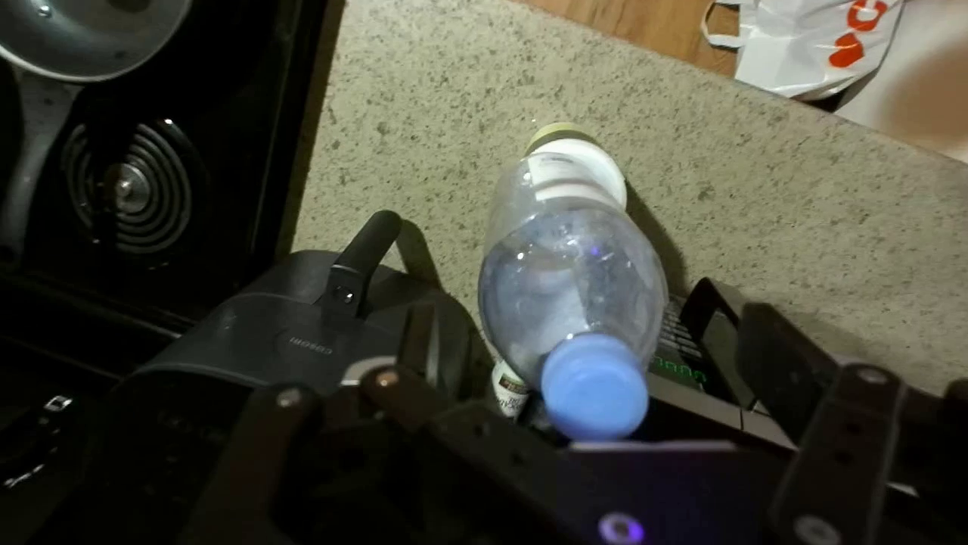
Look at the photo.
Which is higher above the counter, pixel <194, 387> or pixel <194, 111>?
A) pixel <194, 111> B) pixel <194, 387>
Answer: B
